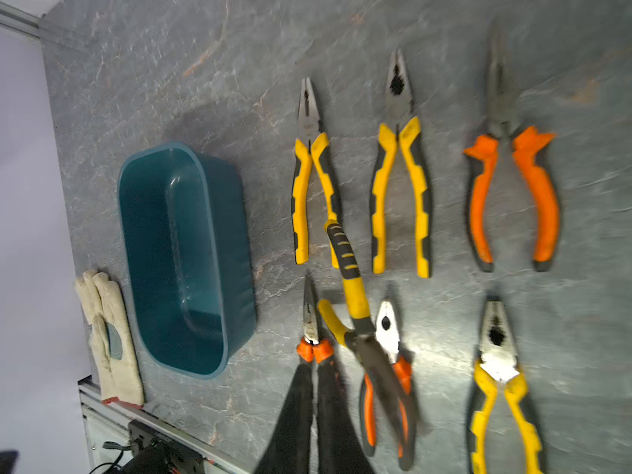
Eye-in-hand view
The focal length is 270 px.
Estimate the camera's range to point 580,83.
about 7.1 in
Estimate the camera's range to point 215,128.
about 13.0 in
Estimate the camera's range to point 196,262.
about 14.6 in
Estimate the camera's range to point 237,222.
about 12.0 in
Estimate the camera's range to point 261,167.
about 12.0 in
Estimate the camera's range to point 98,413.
about 23.1 in
